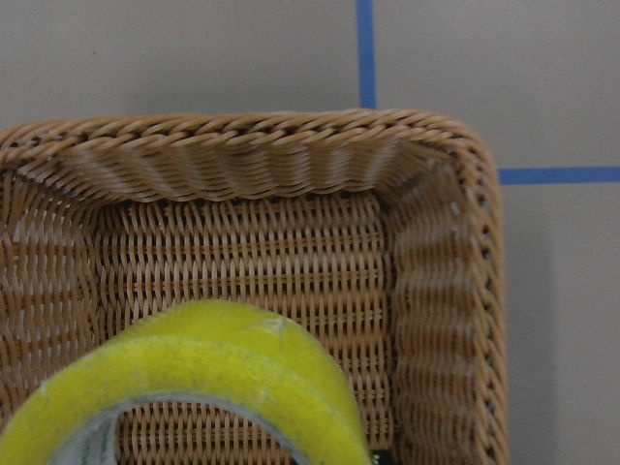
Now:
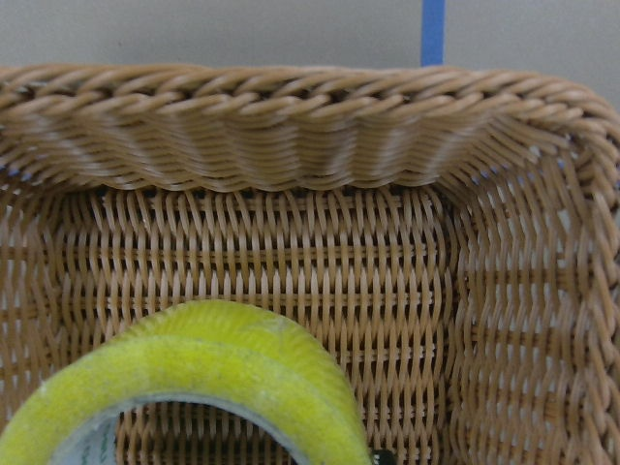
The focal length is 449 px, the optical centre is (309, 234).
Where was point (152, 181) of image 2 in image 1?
[164, 195]
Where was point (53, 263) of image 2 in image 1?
[93, 258]
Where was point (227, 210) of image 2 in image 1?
[221, 214]
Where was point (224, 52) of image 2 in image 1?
[215, 99]
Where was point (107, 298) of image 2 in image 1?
[134, 284]
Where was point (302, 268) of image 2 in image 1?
[279, 255]
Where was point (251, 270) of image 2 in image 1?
[240, 258]
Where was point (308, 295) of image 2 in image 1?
[284, 275]
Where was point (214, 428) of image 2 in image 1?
hidden
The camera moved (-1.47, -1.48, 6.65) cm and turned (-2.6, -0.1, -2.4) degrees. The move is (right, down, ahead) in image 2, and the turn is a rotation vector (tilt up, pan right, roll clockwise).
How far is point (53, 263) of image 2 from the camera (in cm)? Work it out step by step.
In image 1: (93, 258)
Lens distortion: small
With the camera's turn undone = (93, 258) rotated by (2.6, 0.1, 2.4) degrees = (94, 229)
Shift in x = 94 - 53 = 41 px
Pixels from centre = 94 - 309 = -215 px
Depth = (focal length * move right - pixels from centre * move ahead) / shift = (449 * (-1.47) - (-215) * 6.65) / 41 = (-660.03 - (-1429.75)) / 41 = 769.72 / 41 = 18.8 cm
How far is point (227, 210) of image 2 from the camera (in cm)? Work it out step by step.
In image 1: (221, 214)
Lens distortion: small
With the camera's turn undone = (221, 214) rotated by (2.6, 0.1, 2.4) degrees = (223, 190)
Shift in y = 190 - 210 = -20 px
Pixels from centre = 190 - 234 = -44 px
Depth = (focal length * move down - pixels from centre * move ahead) / shift = (449 * (-1.48) - (-44) * 6.65) / (-20) = (-664.52 - (-292.6)) / (-20) = -371.92 / (-20) = 18.6 cm
